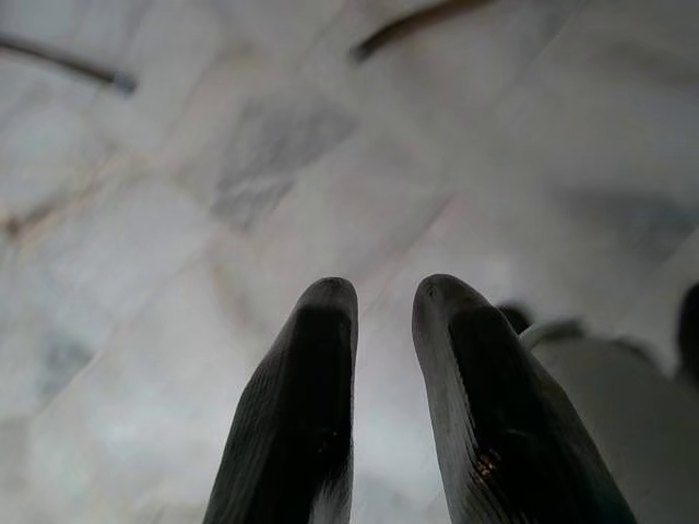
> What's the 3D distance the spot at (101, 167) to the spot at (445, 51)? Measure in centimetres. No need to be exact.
Roughly 63 cm.
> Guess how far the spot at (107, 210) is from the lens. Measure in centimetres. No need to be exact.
The depth is 77 cm.
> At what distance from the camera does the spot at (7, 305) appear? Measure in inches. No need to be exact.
It's roughly 31 in from the lens.
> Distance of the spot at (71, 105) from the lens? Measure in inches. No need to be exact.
The camera is 31 in from the spot at (71, 105).
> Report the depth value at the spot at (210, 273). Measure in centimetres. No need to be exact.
About 70 cm from the camera.
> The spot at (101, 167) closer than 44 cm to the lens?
No.
